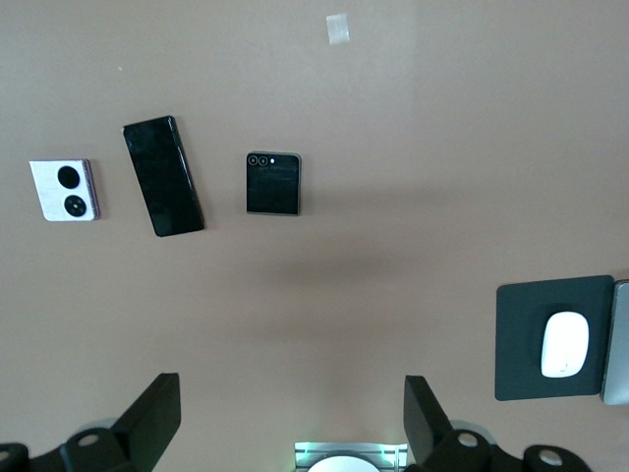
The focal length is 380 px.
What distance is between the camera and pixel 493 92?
0.47 m

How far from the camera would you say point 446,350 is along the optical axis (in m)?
0.58

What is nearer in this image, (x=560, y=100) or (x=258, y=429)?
(x=560, y=100)

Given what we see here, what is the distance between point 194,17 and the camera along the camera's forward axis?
1.497ft

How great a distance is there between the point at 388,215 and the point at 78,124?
1.433 ft

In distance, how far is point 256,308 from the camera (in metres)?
0.58

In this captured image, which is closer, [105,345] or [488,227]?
[488,227]

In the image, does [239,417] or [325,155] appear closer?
[325,155]

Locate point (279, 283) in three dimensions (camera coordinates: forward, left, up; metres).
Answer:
(0.564, 0.056, -0.064)

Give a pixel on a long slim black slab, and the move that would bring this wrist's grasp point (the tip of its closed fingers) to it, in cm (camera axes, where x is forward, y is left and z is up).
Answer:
(162, 176), offset (35.0, 20.0, 14.9)

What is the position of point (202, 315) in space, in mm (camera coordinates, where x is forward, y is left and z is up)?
(589, 178, -116)

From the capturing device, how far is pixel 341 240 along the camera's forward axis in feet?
1.76

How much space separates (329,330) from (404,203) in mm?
225

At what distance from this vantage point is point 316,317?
22.79 inches

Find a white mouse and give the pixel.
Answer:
[565, 344]

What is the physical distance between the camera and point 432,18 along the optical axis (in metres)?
0.44

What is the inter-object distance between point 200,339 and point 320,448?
0.29m

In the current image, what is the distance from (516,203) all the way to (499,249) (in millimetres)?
67

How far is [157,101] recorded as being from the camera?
1.614 feet
